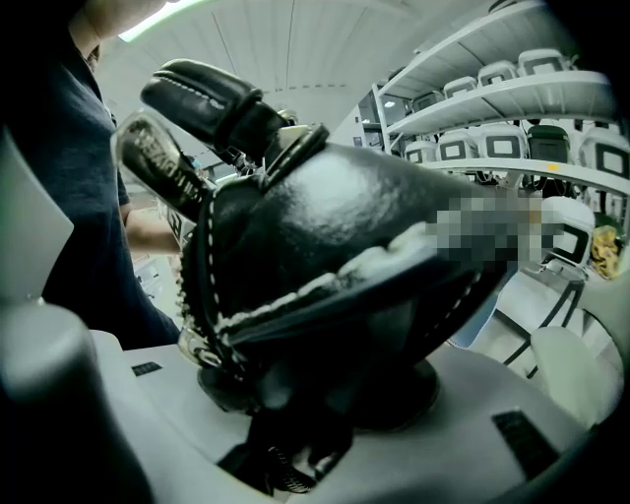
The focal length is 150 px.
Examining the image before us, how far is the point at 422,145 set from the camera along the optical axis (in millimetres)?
1006

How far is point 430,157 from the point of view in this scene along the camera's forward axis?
1.024m

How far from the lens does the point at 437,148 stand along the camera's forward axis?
911mm
